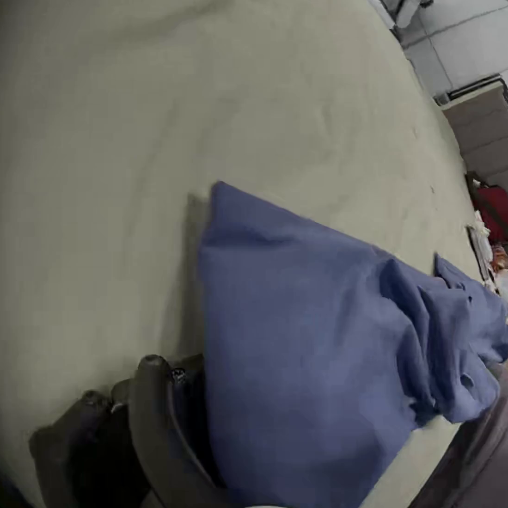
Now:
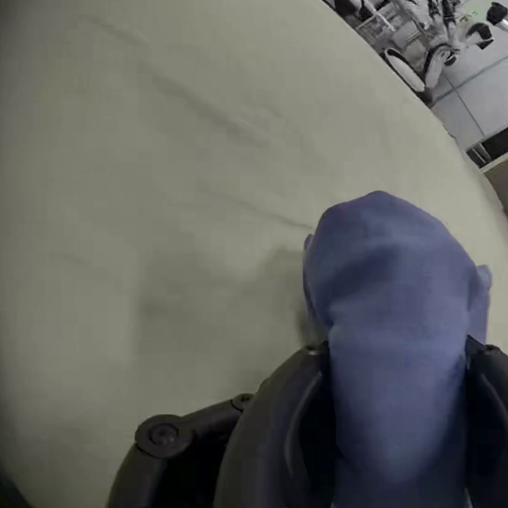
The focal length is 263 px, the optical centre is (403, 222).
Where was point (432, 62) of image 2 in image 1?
[407, 1]
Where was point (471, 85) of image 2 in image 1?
[445, 35]
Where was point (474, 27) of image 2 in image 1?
out of view
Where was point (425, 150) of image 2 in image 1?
[349, 20]
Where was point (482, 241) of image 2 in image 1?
[415, 147]
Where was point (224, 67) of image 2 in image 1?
out of view
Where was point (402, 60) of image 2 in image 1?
out of view
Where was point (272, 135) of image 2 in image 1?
out of view
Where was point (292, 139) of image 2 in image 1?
out of view
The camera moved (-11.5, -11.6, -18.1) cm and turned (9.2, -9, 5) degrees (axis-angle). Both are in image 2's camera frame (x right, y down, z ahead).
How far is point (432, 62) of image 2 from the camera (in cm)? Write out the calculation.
Same point in image 1: (407, 1)
Lens distortion: too large to triangulate
Depth by eye ≈ 234.6 cm
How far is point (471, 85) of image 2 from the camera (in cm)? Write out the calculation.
Same point in image 1: (445, 35)
Lens distortion: too large to triangulate
Depth by eye ≈ 320.8 cm
